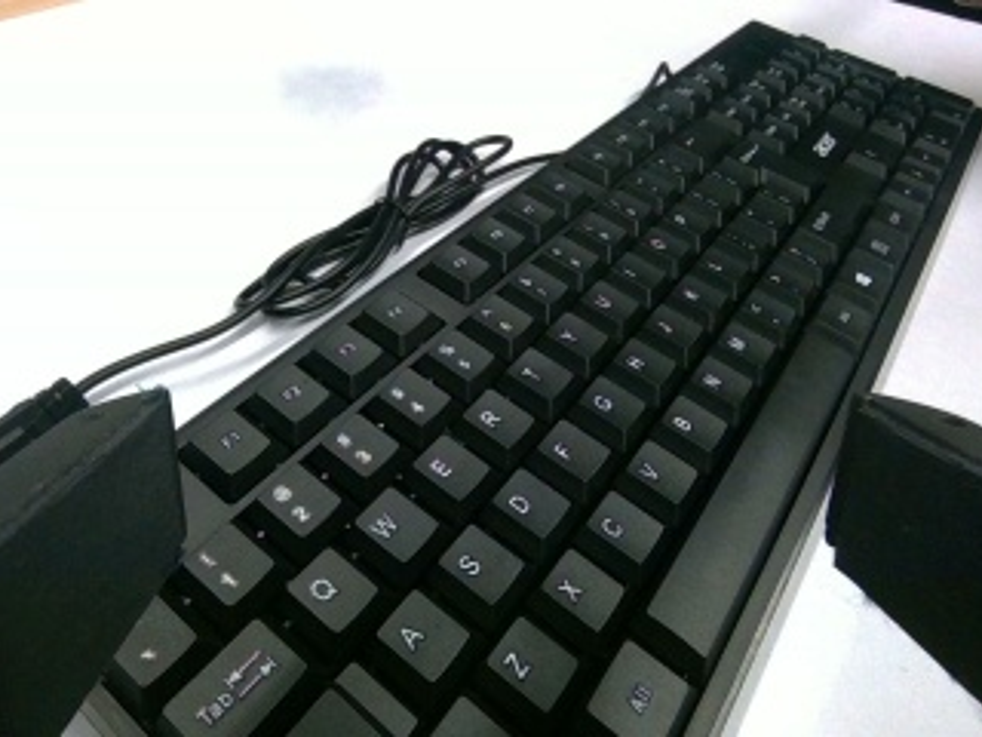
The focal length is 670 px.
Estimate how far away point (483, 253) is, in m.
0.206
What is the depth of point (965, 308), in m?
0.244
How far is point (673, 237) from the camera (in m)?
0.220
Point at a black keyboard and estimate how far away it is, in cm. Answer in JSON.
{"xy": [504, 483], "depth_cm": 15.2}
